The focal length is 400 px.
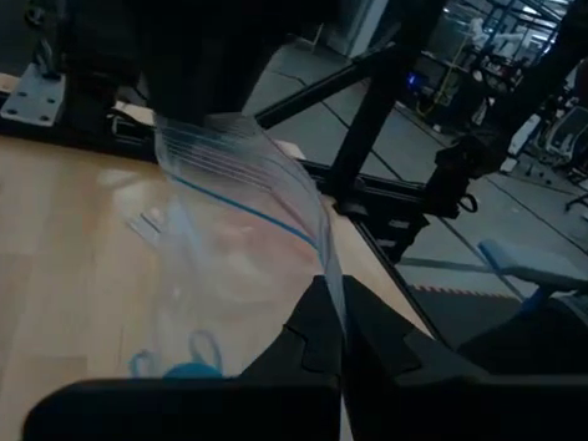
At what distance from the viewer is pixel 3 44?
2.414 metres

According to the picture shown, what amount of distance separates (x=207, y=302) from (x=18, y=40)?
118.23 inches

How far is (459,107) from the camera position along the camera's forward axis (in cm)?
469.8

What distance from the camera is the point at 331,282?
0.329 feet

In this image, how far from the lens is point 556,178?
4.999 metres

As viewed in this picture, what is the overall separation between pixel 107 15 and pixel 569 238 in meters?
4.177

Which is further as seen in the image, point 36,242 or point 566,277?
point 566,277

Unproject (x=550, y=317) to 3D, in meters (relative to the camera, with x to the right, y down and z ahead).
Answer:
(0.447, 0.168, 0.685)

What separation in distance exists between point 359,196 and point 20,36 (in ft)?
9.666

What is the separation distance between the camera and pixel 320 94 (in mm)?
538

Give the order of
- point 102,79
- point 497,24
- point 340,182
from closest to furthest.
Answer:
point 102,79, point 340,182, point 497,24

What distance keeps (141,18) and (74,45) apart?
31.9 cm

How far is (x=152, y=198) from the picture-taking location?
450mm

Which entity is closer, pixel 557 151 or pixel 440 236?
pixel 440 236

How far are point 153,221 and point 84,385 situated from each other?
0.401 metres

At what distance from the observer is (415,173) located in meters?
3.306

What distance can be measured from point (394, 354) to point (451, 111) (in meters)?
5.209

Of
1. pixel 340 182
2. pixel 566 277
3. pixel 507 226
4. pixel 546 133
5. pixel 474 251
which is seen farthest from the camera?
pixel 546 133

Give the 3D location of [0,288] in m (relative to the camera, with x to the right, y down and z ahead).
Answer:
(-0.209, 0.048, 0.289)

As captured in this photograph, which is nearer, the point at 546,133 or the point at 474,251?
the point at 474,251

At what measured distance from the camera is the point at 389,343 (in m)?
0.068

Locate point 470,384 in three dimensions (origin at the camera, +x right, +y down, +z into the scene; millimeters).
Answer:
(18, 16, 39)

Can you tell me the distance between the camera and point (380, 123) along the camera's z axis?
1.968 ft
